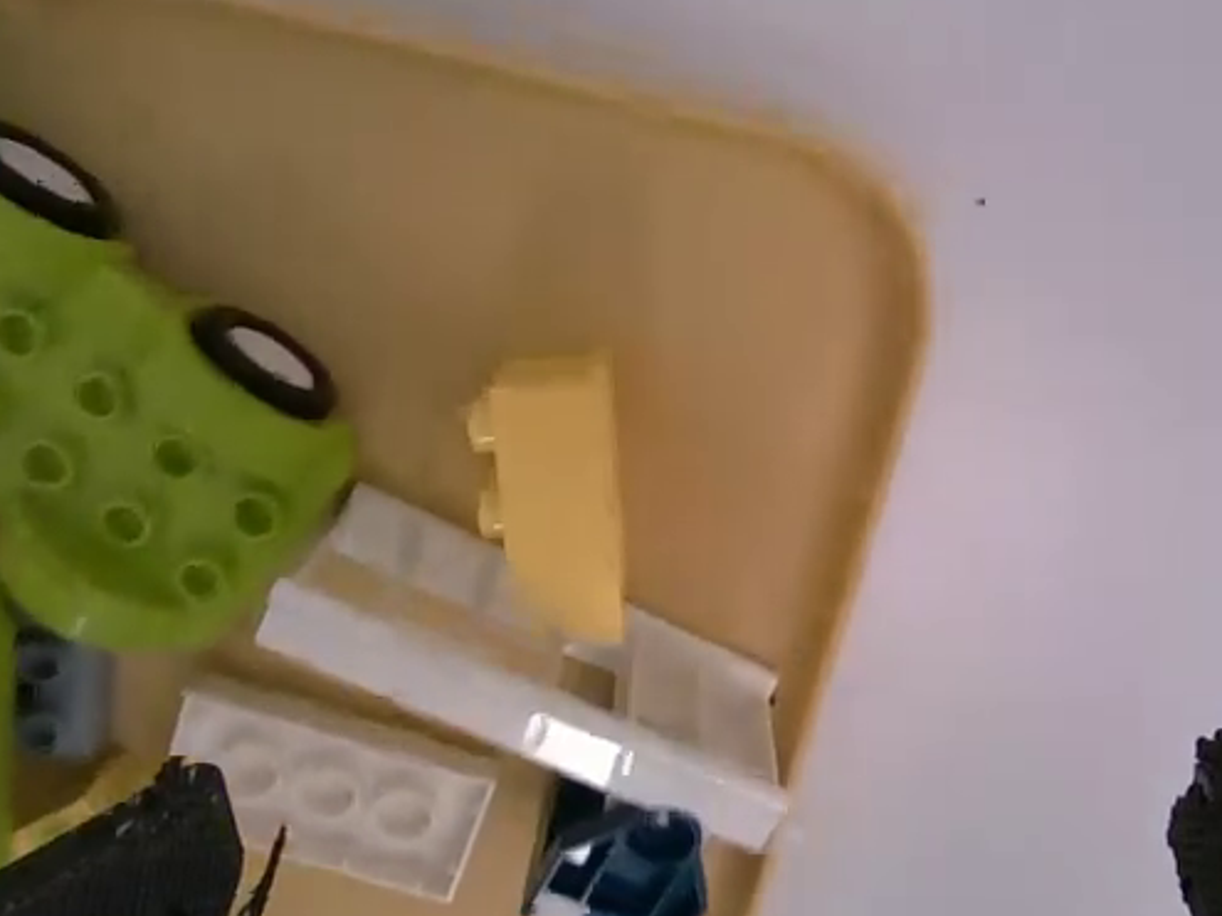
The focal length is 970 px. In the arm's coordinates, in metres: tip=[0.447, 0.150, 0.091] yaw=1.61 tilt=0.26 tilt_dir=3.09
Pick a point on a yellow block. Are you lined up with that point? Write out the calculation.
Yellow block: pixel (554, 490)
Going straight down, the gripper lands at: (682, 530)
Error right in the picture ≈ -0.022 m
Error up in the picture ≈ 0.016 m
Picture right, in the arm's axes = (cos(yaw), sin(yaw)) = (cos(1.61), sin(1.61)) = (-0.039, 0.999)
Picture up, in the arm's axes = (-sin(yaw), cos(yaw)) = (-0.999, -0.039)
Move = error right · picture right + error up · picture up = -0.022 · (-0.039, 0.999) + 0.016 · (-0.999, -0.039) = (-0.015, -0.023) m
Target = tip + move = (0.447, 0.150) + (-0.015, -0.023) = (0.432, 0.127) m
Length of the move = √((-0.015)² + (-0.023)²) = 0.027 m
Lined up (within 0.02 m)? 0.027 ≥ 0.02, so no
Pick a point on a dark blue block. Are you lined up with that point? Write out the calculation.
Dark blue block: pixel (620, 877)
Going straight down, the gripper lands at: (682, 530)
Error right in the picture ≈ -0.012 m
Error up in the picture ≈ -0.063 m
Picture right, in the arm's axes = (cos(yaw), sin(yaw)) = (cos(1.61), sin(1.61)) = (-0.039, 0.999)
Picture up, in the arm's axes = (-sin(yaw), cos(yaw)) = (-0.999, -0.039)
Move = error right · picture right + error up · picture up = -0.012 · (-0.039, 0.999) + (-0.063) · (-0.999, -0.039) = (0.063, -0.010) m
Target = tip + move = (0.447, 0.150) + (0.063, -0.010) = (0.510, 0.140) m
Length of the move = √(0.063² + (-0.010)²) = 0.064 m
Lined up (within 0.02 m)? 0.064 ≥ 0.02, so no
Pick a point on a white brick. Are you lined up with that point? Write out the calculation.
White brick: pixel (334, 788)
Going straight down, the gripper lands at: (682, 530)
Error right in the picture ≈ -0.074 m
Error up in the picture ≈ -0.053 m
Picture right, in the arm's axes = (cos(yaw), sin(yaw)) = (cos(1.61), sin(1.61)) = (-0.039, 0.999)
Picture up, in the arm's axes = (-sin(yaw), cos(yaw)) = (-0.999, -0.039)
Move = error right · picture right + error up · picture up = -0.074 · (-0.039, 0.999) + (-0.053) · (-0.999, -0.039) = (0.056, -0.072) m
Target = tip + move = (0.447, 0.150) + (0.056, -0.072) = (0.503, 0.078) m
Length of the move = √(0.056² + (-0.072)²) = 0.091 m
Lined up (within 0.02 m)? 0.091 ≥ 0.02, so no
